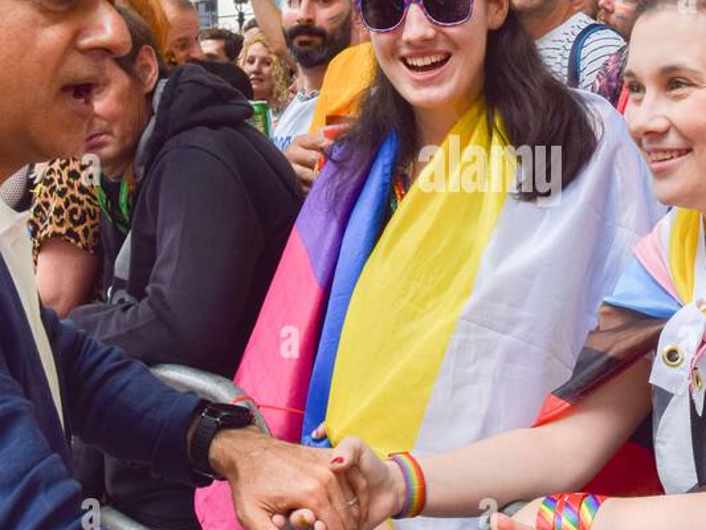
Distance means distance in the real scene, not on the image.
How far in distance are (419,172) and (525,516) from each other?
1.17m

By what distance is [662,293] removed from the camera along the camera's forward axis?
8.62 feet

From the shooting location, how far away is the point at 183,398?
2902 millimetres

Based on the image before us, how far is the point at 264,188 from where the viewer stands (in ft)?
12.4

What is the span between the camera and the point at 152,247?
3750mm

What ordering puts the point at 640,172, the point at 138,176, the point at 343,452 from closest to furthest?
the point at 343,452
the point at 640,172
the point at 138,176

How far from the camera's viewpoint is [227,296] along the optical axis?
11.8 ft

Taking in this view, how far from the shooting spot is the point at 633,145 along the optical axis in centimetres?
332

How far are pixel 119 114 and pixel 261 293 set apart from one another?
0.63 meters

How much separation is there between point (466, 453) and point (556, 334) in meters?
0.44

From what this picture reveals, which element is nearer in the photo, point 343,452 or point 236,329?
point 343,452

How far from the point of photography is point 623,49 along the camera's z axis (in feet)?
13.8

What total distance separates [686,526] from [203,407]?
101 centimetres

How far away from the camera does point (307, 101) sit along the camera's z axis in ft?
17.6

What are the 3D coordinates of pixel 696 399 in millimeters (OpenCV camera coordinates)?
(597, 235, 2492)

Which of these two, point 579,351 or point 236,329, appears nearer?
point 579,351

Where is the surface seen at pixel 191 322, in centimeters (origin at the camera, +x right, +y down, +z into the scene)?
(-38, 14, 352)

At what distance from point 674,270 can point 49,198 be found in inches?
87.9

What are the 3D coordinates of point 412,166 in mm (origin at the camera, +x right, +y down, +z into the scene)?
(146, -241, 3546)

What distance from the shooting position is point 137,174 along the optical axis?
3.95 meters

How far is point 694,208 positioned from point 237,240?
1350 millimetres

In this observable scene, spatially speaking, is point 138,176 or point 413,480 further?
point 138,176

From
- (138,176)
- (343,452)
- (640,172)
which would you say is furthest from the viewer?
(138,176)
